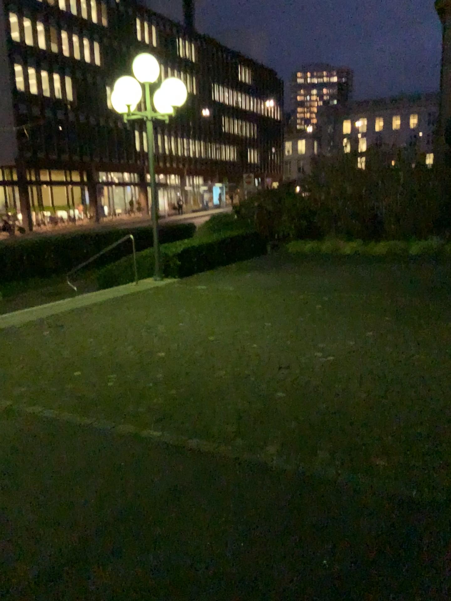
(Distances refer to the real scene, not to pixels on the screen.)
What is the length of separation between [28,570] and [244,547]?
946mm

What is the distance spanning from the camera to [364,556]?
2.16 metres

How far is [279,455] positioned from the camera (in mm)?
3023

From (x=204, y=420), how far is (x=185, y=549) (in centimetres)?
128

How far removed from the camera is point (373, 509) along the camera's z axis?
2.47m

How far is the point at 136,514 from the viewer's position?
2.53m

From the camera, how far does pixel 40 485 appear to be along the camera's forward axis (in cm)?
280

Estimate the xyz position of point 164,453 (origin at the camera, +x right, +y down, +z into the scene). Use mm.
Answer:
(-371, 984, 3096)

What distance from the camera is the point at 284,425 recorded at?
134 inches

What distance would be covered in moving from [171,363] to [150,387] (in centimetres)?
56

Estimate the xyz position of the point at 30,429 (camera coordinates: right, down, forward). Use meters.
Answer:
(-1.35, 0.95, 3.49)

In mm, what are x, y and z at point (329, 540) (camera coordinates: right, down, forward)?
(472, 1114, 2266)

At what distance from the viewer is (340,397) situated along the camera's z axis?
3.80 meters

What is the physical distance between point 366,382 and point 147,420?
5.77ft

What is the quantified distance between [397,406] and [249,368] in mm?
1361

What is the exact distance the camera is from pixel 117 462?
3.01m

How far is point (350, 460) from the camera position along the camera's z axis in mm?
2926
